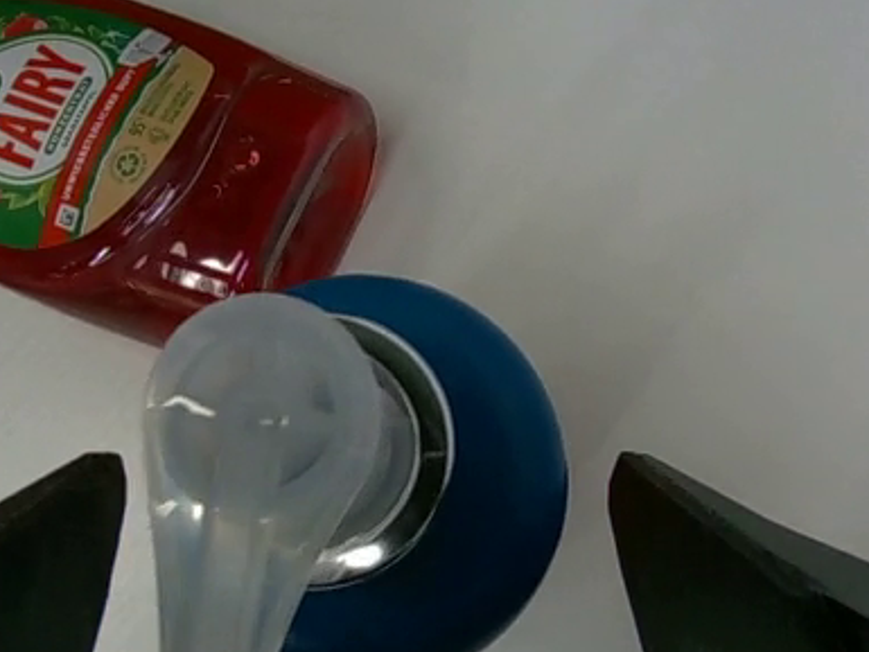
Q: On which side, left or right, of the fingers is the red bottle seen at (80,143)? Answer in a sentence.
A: Relative to my fingers, the red bottle seen at (80,143) is on my left.
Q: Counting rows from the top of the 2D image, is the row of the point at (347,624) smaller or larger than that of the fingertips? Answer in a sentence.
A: The row number is larger for the point at (347,624).
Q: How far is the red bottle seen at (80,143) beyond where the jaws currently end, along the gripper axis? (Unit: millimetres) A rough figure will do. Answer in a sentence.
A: Counting only the direction the gripper points, the red bottle seen at (80,143) is ahead of the jaw tips by 111 millimetres.
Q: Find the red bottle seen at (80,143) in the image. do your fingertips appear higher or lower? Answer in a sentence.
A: The fingertips are lower in the image.
